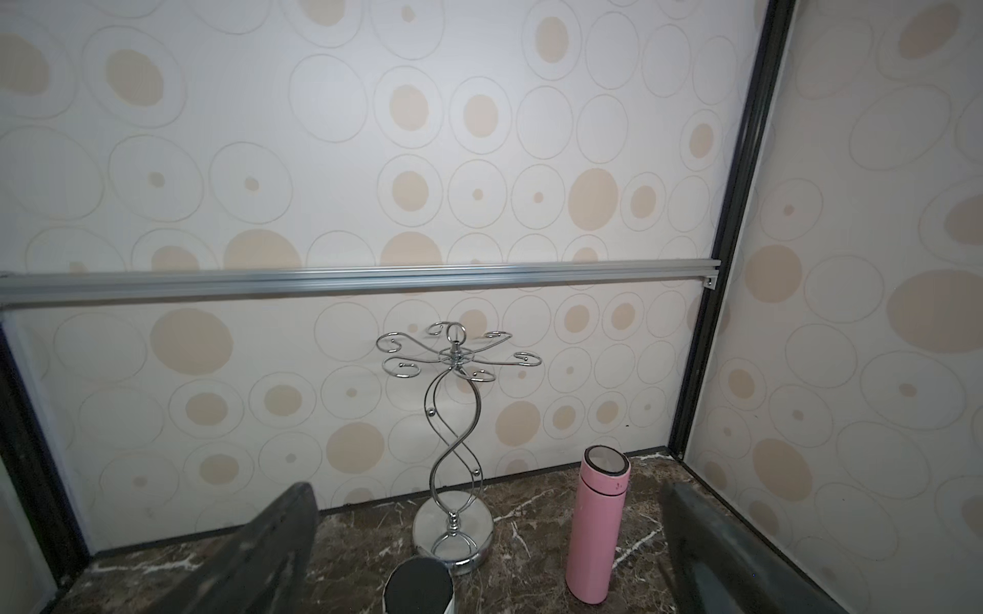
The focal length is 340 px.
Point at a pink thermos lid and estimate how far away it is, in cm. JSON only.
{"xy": [605, 467], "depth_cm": 46.0}
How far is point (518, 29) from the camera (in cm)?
52.5
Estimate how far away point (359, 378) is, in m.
0.62
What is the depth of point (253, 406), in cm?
58.3
